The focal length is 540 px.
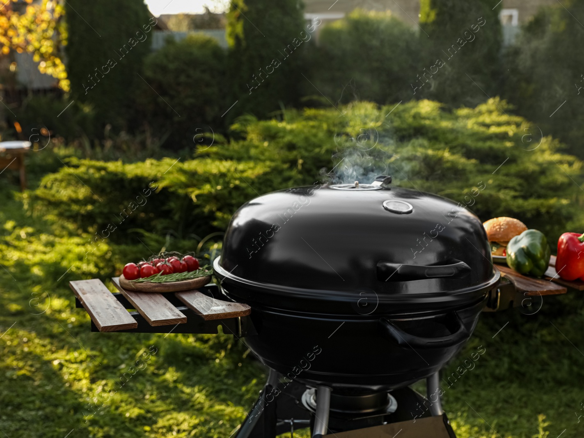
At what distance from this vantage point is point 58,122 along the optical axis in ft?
37.2

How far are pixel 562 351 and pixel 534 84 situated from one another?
17.5 ft

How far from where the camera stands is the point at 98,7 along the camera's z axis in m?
10.7

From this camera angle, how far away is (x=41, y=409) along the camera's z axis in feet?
11.4

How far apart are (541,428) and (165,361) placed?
2.65 m

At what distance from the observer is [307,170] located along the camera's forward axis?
4.66 meters

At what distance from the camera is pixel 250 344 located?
2.21 metres

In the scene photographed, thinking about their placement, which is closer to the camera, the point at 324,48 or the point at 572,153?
the point at 572,153

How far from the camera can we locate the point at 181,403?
3.62 m

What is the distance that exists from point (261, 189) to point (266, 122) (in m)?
1.00

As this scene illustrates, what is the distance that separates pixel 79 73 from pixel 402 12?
6.79 m

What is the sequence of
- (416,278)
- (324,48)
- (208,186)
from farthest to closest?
(324,48), (208,186), (416,278)

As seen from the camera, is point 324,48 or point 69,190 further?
point 324,48

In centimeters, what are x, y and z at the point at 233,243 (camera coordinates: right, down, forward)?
(-23, 10, 218)

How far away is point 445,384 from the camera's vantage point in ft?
12.8

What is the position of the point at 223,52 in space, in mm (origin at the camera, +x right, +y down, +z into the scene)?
(-1451, -3523, 11468)

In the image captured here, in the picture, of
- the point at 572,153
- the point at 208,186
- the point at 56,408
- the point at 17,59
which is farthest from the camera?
the point at 17,59

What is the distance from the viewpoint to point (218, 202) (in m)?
4.40

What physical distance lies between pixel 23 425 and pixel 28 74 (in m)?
15.0

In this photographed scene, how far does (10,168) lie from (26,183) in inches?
17.4

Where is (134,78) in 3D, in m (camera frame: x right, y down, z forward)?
(-3.40, -3.03, 11.66)

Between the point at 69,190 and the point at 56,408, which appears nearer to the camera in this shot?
the point at 56,408

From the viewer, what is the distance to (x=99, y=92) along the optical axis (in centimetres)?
1135
